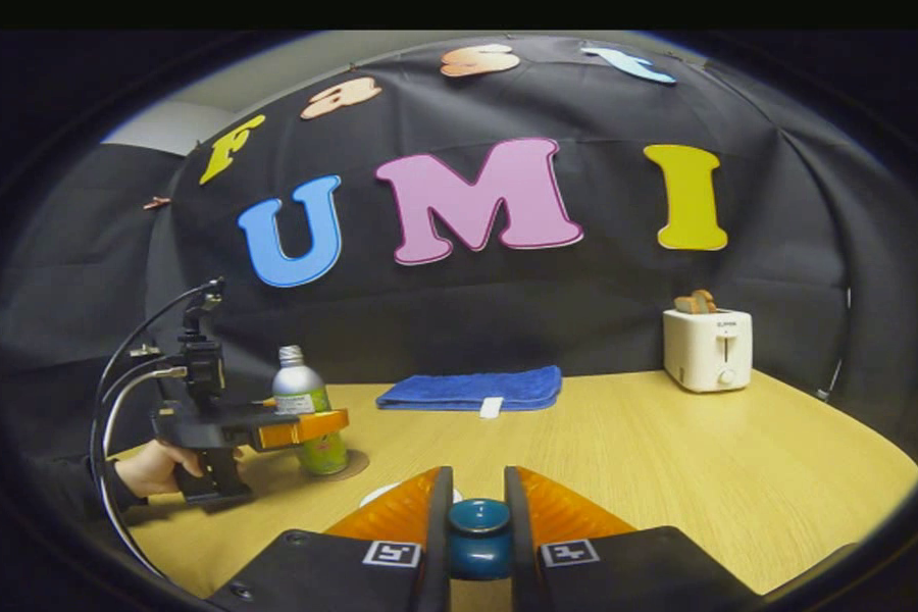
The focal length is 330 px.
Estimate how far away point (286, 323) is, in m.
0.79
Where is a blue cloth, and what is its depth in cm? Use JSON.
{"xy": [527, 390], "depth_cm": 60.3}
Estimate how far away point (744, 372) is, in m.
0.41
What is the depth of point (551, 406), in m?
0.55
